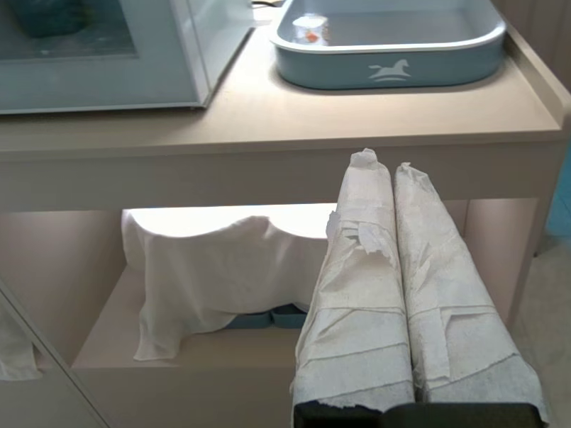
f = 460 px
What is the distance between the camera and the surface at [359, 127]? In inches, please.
Depth: 21.6 inches.
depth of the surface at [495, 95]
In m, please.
Maybe 0.572 metres.
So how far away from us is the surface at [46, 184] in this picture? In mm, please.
Looks like 645 millimetres.
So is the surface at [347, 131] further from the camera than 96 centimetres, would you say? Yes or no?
No
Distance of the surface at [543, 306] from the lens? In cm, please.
Around 130.7 centimetres.
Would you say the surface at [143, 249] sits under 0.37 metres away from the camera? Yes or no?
No
